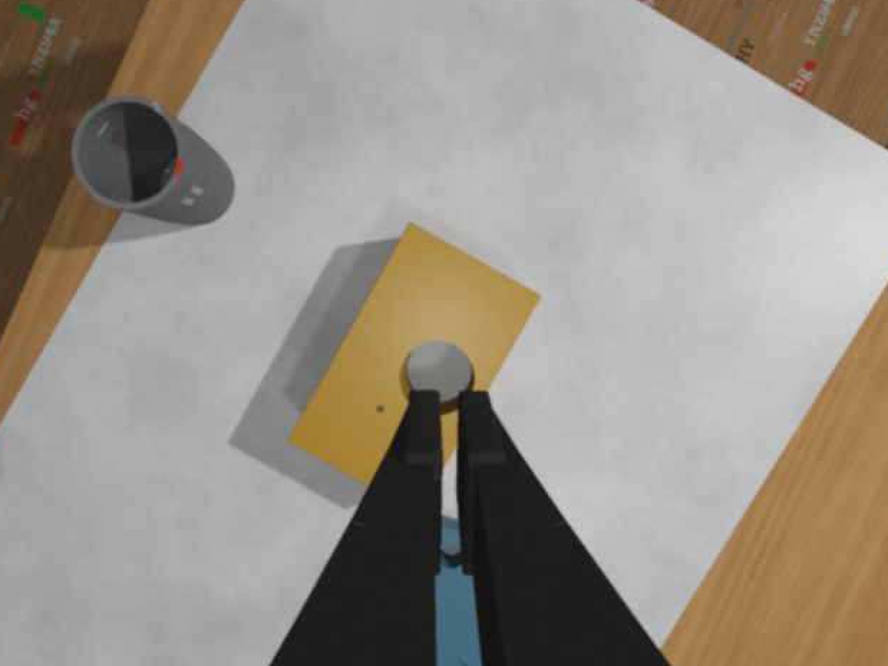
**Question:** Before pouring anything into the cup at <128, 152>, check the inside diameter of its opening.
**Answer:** 49 mm.

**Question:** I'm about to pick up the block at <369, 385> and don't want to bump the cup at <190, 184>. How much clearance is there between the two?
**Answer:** 105 mm.

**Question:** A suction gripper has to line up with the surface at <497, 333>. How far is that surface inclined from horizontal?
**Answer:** 0°.

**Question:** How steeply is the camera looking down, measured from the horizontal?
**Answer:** 88°.

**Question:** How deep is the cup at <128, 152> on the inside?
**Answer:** 81 mm.

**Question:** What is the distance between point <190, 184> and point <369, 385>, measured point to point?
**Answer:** 137 mm.

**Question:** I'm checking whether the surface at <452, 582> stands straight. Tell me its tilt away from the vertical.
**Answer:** 90°.

